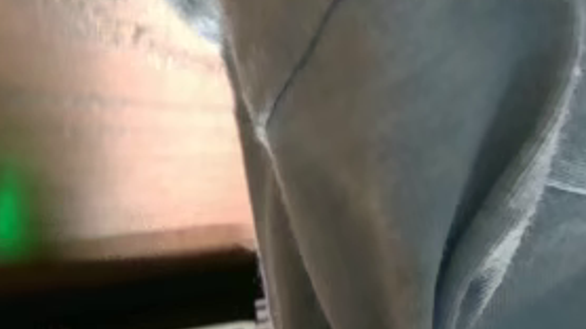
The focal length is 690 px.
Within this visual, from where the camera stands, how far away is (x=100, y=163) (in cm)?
22.8

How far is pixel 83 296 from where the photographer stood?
29.7 centimetres

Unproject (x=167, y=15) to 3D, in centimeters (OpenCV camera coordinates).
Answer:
(-3.0, -3.7, 17.4)

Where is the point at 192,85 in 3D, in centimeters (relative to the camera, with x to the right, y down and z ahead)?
(-2.7, -2.3, 20.1)

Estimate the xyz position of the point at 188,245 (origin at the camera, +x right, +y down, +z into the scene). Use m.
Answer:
(-0.041, 0.033, 0.296)

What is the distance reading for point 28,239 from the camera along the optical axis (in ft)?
0.861

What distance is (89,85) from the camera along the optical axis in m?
0.193

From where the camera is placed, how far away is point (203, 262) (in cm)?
31.4

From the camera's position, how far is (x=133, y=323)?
0.957 feet

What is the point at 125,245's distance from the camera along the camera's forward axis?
11.16 inches

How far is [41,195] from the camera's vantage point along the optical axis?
0.238 metres

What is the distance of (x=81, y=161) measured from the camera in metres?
0.225
